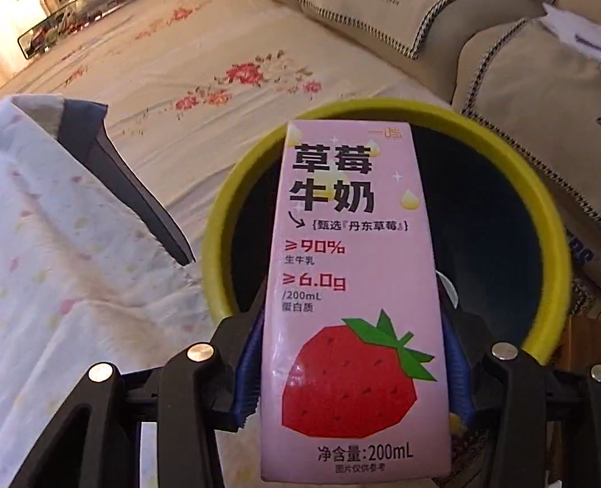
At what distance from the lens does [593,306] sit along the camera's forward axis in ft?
2.496

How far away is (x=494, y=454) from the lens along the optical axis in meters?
0.049

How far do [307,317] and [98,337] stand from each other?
0.393 feet

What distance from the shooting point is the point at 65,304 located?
15.7cm

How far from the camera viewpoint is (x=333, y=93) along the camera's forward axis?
0.920m

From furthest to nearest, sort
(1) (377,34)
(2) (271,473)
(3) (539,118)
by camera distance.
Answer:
(1) (377,34) → (3) (539,118) → (2) (271,473)

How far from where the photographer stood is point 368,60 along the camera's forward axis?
3.199 ft

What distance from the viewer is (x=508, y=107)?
0.644 meters

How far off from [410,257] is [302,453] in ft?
0.204

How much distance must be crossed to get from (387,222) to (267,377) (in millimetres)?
57

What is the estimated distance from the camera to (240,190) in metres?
0.239

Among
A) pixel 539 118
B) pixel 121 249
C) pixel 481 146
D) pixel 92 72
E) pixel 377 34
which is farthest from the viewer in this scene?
pixel 92 72

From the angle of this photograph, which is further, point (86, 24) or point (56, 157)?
point (86, 24)

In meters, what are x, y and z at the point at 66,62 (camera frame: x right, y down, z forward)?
(-1.227, -0.842, 1.283)

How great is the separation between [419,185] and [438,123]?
0.183 m

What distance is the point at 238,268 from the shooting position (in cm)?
22.9

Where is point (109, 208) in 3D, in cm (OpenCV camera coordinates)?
(-14.6, -2.2, 23.4)

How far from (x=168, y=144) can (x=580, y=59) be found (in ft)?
3.574

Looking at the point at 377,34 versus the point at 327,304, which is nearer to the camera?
the point at 327,304

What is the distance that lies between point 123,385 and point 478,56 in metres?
0.873

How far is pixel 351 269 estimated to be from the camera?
3.81 inches

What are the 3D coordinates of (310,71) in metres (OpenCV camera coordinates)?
(0.021, -0.528, 0.979)

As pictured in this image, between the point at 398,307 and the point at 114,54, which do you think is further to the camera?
the point at 114,54
